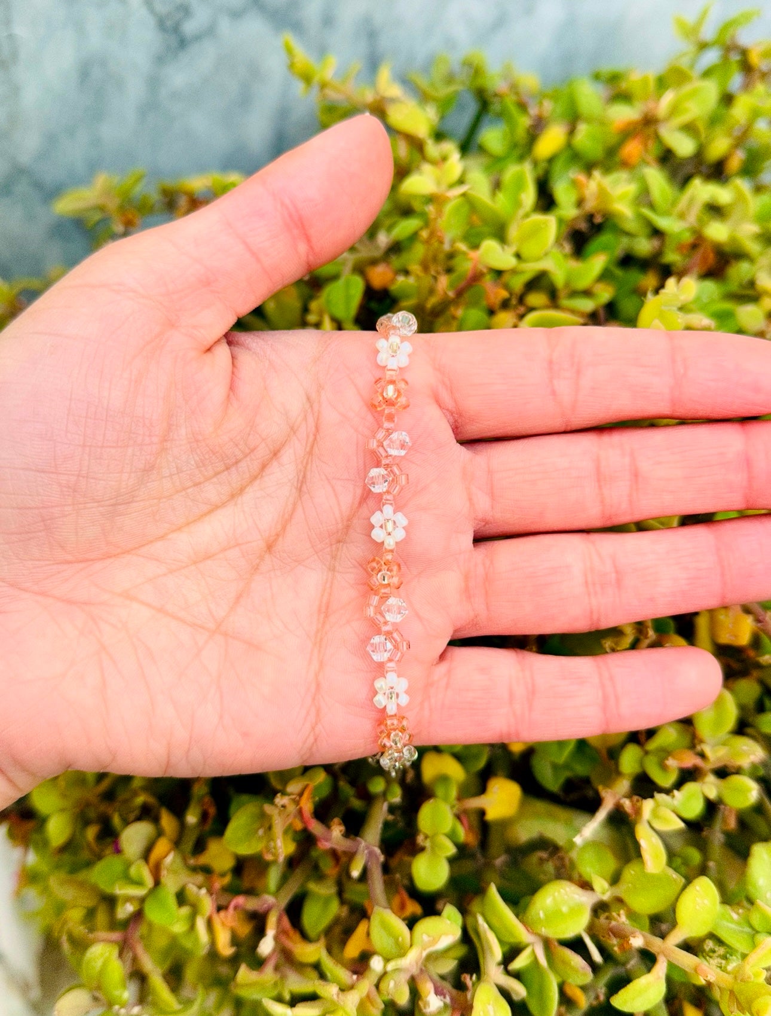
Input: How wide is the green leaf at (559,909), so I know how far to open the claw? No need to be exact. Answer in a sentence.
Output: Edge to edge, the green leaf at (559,909) spans 1 cm.
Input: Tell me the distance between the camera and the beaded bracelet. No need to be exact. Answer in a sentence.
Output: In this image, the depth of the beaded bracelet is roughly 24 cm.
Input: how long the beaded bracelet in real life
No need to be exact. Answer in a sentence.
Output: In the real world, the longest dimension of the beaded bracelet is about 9 cm.
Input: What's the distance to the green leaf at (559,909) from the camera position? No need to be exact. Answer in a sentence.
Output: Relative to the camera, the green leaf at (559,909) sits at a depth of 22 cm.
